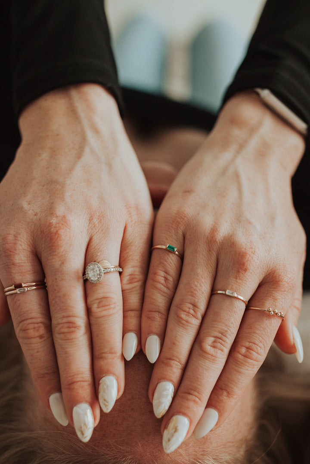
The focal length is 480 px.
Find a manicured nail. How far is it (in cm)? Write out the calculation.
Pixel: (83, 421)
Endpoints: (81, 402), (85, 442)
Size in the image = sqrt((85 - 81)^2 + (442 - 402)^2) = 40 px
Actual size: about 1.7 cm
Depth = focal length * actual size / size in the image = 480 * 1.7 / 40 = 20.4 cm
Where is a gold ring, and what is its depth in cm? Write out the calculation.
Pixel: (23, 288)
Endpoints: (4, 291), (45, 284)
Size in the image = sqrt((45 - 4)^2 + (291 - 284)^2) = 42 px
Actual size: about 1.9 cm
Depth = focal length * actual size / size in the image = 480 * 1.9 / 42 = 21.7 cm
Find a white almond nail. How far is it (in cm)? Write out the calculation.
Pixel: (175, 433)
Endpoints: (165, 452), (183, 416)
Size in the image = sqrt((183 - 165)^2 + (452 - 416)^2) = 40 px
Actual size: about 1.8 cm
Depth = focal length * actual size / size in the image = 480 * 1.8 / 40 = 21.6 cm
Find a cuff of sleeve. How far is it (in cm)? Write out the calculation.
Pixel: (63, 80)
Endpoints: (14, 87), (115, 76)
Size in the image = sqrt((115 - 14)^2 + (87 - 76)^2) = 102 px
Actual size: about 5.7 cm
Depth = focal length * actual size / size in the image = 480 * 5.7 / 102 = 26.8 cm
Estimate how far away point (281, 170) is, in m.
0.271
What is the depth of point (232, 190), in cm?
24.7
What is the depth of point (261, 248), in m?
0.228
